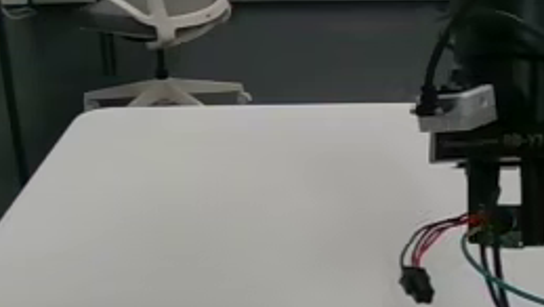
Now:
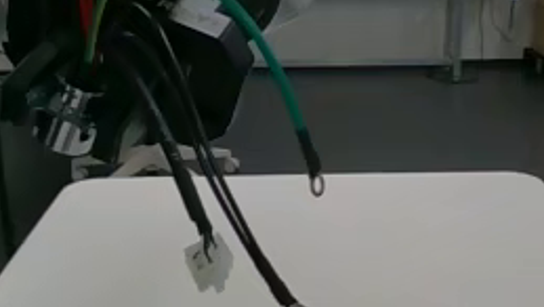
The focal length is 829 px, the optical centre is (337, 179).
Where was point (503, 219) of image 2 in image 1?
hidden
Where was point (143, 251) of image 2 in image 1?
[157, 178]
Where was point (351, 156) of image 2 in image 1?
[364, 91]
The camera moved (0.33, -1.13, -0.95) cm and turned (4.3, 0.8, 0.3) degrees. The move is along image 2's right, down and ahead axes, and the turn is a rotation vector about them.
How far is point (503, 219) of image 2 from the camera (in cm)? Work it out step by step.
Same point in image 1: hidden, so can't triangulate
Depth by eye ~ 111.2 cm
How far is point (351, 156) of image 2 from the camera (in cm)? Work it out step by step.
Same point in image 1: (364, 91)
Lens distortion: small
Without the rotation = (364, 91) rotated by (-4.3, -0.8, -0.3) degrees = (352, 153)
Shift in y = 153 - 156 = -3 px, too small to triangulate
Depth by eye ~ 373.9 cm
